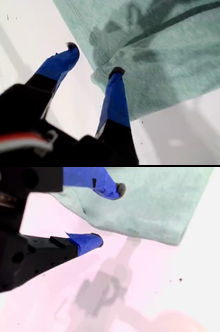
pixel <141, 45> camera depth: 15 centimetres.
